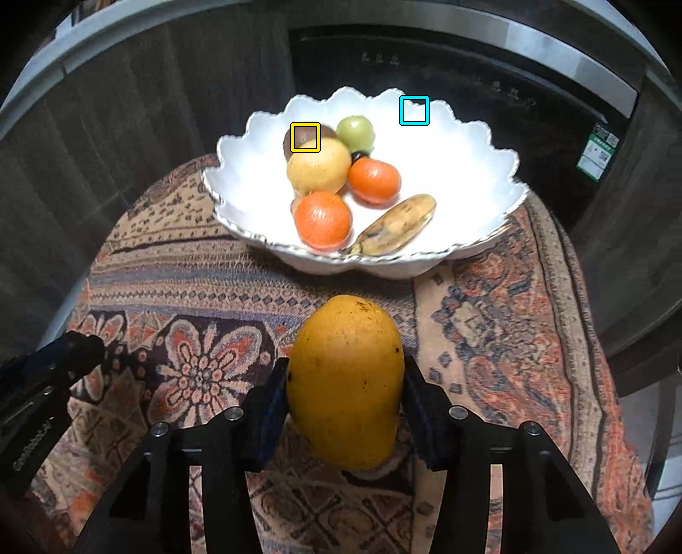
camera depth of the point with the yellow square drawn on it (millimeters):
230
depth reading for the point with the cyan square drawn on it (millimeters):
259
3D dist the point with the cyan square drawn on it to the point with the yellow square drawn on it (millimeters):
146
